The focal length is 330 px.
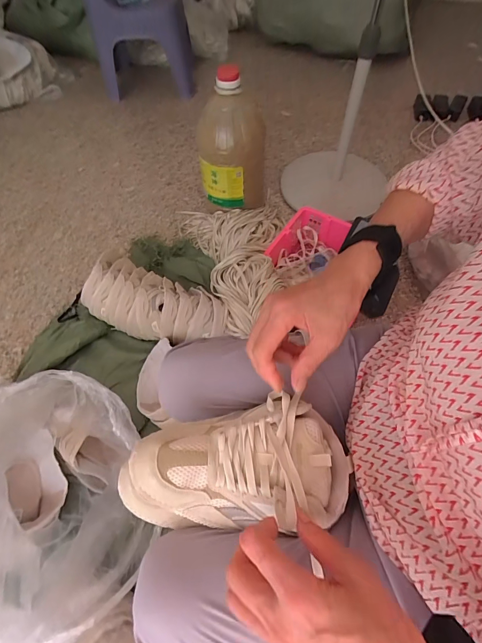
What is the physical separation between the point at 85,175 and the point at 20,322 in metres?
0.610

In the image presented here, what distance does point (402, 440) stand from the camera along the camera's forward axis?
311 mm

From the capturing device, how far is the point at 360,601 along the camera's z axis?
8.33 inches

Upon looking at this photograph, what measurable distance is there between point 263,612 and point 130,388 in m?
0.663

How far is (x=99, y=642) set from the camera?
0.473 metres

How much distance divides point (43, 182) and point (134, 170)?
32.2 cm

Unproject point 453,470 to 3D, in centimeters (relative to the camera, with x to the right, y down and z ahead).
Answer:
(16.9, 11.8, 26.2)

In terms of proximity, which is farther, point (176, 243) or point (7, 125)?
point (7, 125)

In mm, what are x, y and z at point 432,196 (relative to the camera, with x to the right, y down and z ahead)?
(205, -134, 354)

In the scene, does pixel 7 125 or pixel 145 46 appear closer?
pixel 7 125

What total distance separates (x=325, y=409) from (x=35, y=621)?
0.457 meters

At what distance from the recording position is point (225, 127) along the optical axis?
1.015 m

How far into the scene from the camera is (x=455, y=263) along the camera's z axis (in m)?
0.970

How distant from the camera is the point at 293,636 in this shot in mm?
207

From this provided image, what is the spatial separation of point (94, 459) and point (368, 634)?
622mm

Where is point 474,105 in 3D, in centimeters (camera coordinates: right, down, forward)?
(120.8, -111.7, 171.2)

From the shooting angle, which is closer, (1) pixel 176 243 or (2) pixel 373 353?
(2) pixel 373 353

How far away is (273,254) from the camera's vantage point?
1.014 m

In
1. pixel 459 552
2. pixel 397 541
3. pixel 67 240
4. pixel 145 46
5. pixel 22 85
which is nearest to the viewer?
pixel 459 552

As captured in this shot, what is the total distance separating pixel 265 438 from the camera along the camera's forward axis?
33.1 centimetres

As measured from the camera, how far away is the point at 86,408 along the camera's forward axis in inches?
23.64

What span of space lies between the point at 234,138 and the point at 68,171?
2.060 feet

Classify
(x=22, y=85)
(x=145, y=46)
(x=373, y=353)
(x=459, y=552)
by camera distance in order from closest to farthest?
(x=459, y=552) < (x=373, y=353) < (x=22, y=85) < (x=145, y=46)
